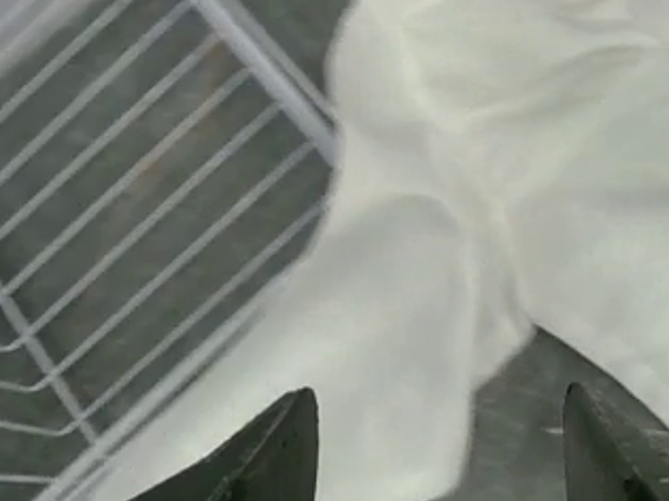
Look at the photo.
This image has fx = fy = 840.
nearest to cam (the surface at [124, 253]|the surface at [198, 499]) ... the surface at [198, 499]
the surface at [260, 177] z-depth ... 0.466 m
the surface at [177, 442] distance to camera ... 0.424 m
